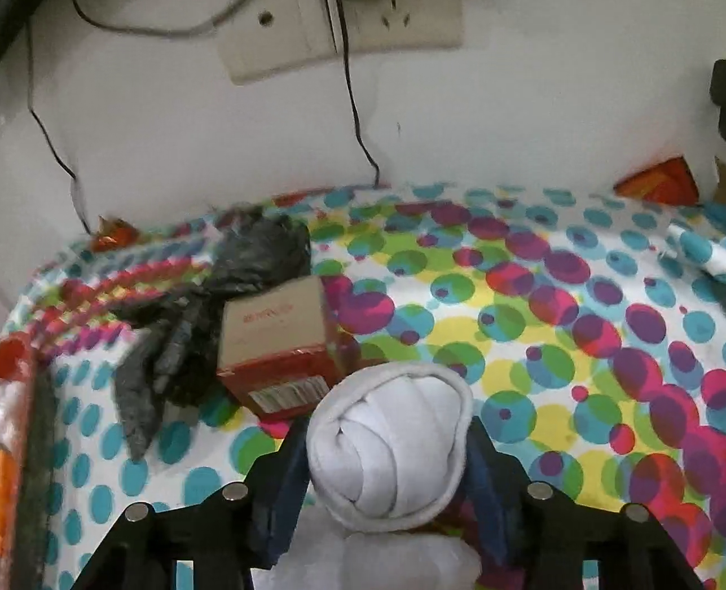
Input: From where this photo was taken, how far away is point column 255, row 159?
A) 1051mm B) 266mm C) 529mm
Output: B) 266mm
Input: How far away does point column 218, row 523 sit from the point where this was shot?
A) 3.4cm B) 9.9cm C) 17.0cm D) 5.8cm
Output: D) 5.8cm
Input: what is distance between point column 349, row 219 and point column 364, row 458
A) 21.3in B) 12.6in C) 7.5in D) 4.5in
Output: C) 7.5in
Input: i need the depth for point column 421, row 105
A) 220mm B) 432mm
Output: A) 220mm
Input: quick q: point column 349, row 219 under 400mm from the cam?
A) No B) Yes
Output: B) Yes
